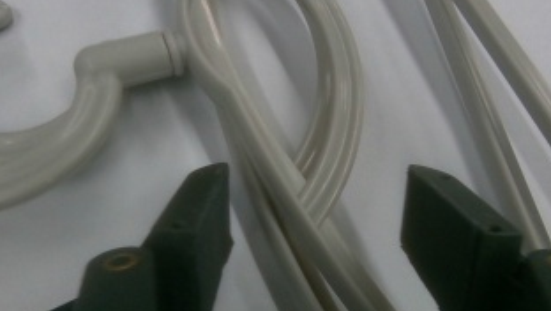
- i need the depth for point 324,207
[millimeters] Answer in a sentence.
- I'd say 107 mm.
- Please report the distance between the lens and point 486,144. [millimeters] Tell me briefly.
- Depth: 141 mm.
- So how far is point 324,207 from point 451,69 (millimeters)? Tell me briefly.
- Best guess: 90 mm.
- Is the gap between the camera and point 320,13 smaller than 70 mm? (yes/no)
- No
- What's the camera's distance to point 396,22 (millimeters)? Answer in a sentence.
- The camera is 160 mm from point 396,22.
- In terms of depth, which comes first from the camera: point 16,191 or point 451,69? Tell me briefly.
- Point 16,191, I think.
